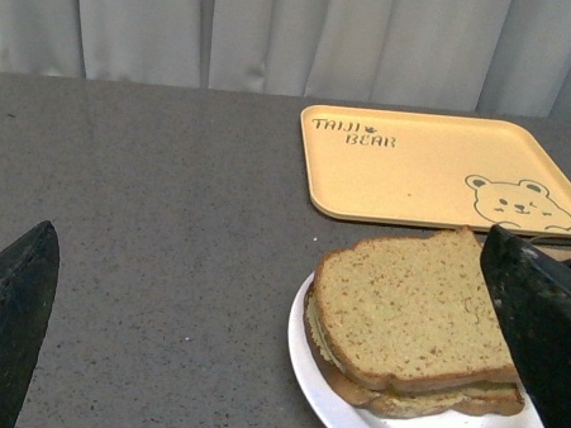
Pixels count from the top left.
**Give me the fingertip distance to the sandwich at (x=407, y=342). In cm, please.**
27.3cm

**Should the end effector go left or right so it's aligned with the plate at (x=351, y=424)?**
right

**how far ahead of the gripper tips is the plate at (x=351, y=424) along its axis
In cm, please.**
11.2cm

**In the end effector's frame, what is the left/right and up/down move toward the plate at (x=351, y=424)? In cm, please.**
right by 7.5cm, down by 25.0cm

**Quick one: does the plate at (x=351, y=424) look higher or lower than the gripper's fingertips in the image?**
lower

